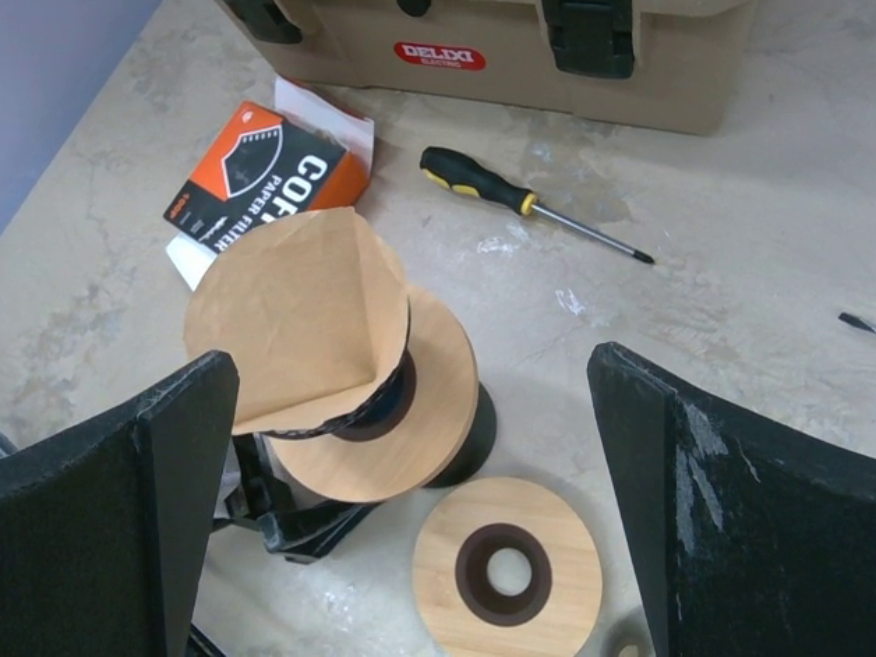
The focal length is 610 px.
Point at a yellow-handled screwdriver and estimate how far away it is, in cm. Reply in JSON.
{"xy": [452, 169], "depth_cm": 48.0}
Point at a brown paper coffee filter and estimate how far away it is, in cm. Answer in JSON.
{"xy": [300, 307], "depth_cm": 26.3}
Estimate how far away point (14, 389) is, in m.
0.604
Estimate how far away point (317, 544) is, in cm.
41.2
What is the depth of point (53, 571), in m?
0.073
